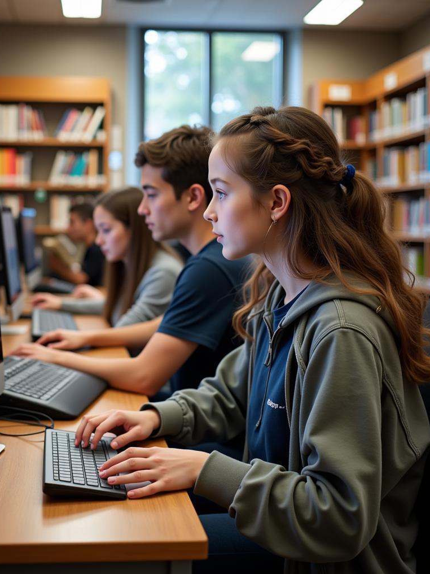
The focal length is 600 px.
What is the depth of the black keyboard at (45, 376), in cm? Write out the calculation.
Endpoints: (4, 364), (77, 376)
True size ≈ 16.5 cm
Size in the image = sqrt((77 - 4)^2 + (376 - 364)^2) = 74 px
Depth = focal length * true size / size in the image = 600 * 16.5 / 74 = 133.8 cm
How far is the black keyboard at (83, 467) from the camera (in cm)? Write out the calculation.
Endpoints: (42, 487), (126, 487)
True size ≈ 11.8 cm
Size in the image = 126 - 42 = 84 px
Depth = focal length * true size / size in the image = 600 * 11.8 / 84 = 84.3 cm
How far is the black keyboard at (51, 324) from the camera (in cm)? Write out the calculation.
Endpoints: (30, 333), (75, 322)
True size ≈ 17.2 cm
Size in the image = sqrt((75 - 30)^2 + (333 - 322)^2) = 46 px
Depth = focal length * true size / size in the image = 600 * 17.2 / 46 = 224.3 cm
